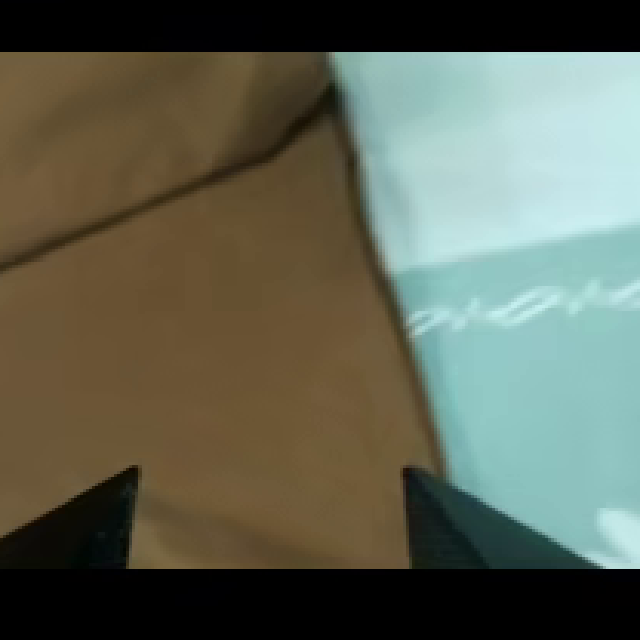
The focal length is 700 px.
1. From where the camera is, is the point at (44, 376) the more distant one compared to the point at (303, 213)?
yes
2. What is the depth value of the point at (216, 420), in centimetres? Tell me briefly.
Somewhere near 31 cm.
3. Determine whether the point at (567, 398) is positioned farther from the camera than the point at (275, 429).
no
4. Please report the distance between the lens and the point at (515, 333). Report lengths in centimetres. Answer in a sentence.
The camera is 24 cm from the point at (515, 333).
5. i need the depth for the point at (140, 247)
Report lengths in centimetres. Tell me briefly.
Maybe 30 cm.
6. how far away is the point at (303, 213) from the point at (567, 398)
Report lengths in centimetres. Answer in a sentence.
My estimate is 11 cm.
